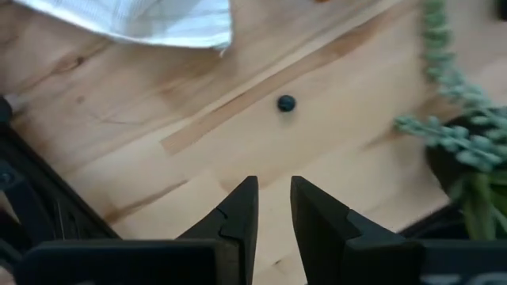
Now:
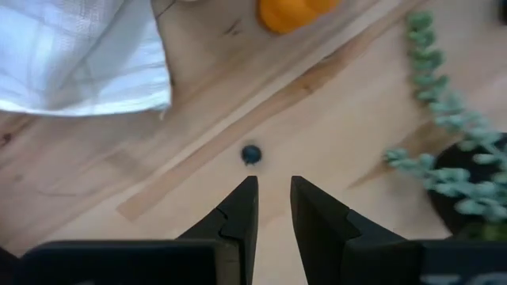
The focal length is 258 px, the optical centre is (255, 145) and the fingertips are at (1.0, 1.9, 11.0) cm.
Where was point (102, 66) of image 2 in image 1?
[174, 6]
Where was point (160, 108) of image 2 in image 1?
[221, 46]
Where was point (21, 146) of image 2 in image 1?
[90, 70]
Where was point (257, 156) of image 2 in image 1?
[291, 105]
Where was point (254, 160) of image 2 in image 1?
[288, 109]
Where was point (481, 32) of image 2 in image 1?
[481, 26]
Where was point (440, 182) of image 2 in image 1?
[444, 139]
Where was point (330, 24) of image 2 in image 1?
out of view
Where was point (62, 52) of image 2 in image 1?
out of view
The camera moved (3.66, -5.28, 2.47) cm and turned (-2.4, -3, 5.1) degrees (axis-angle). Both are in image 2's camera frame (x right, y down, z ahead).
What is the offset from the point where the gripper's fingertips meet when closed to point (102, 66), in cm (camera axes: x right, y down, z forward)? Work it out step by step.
In image 1: (174, 6)
Lens distortion: small
Without the rotation = (174, 6) rotated by (2.4, 3, -5.1) degrees = (174, 1)
Shift in x = 174 − 102 = 72 px
Pixels from centre = 174 − 255 = -81 px
Depth = (focal length × move right − pixels from centre × move ahead) / shift = (258 × 3.66 − (-81) × 2.47) / 72 = (944.28 − (-200.07)) / 72 = 1144.35 / 72 = 15.9 cm
Right of the camera = (x − centre x) × depth / focal length = (102 − 255) × 15.9 / 258 = -9.4 cm
Down from the camera = (y − centre y) × depth / focal length = (66 − 145) × 15.9 / 258 = -4.9 cm
From the fingertips = (right, down, depth) − fingertips = (-9.4, -4.9, 15.9) − (1.0, 1.9, 11.0) = (-10.4, -6.8, 4.9) cm
If I closed now, would that point be between the fingertips? no
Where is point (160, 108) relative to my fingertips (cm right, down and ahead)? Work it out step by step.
In image 1: (221, 46)
Lens distortion: small
Without the rotation = (221, 46) rotated by (2.4, 3, -5.1) degrees = (225, 37)
Shift in y = 37 − 108 = -71 px
Pixels from centre = 37 − 145 = -108 px
Depth = (focal length × move down − pixels from centre × move ahead) / shift = (258 × (-5.28) − (-108) × 2.47) / (-71) = (-1362.24 − (-266.76)) / (-71) = -1095.48 / (-71) = 15.4 cm
Right of the camera = (x − centre x) × depth / focal length = (160 − 255) × 15.4 / 258 = -5.7 cm
Down from the camera = (y − centre y) × depth / focal length = (108 − 145) × 15.4 / 258 = -2.2 cm
From the fingertips = (right, down, depth) − fingertips = (-5.7, -2.2, 15.4) − (1.0, 1.9, 11.0) = (-6.7, -4.1, 4.4) cm
If I closed now, would that point be between the fingertips? no
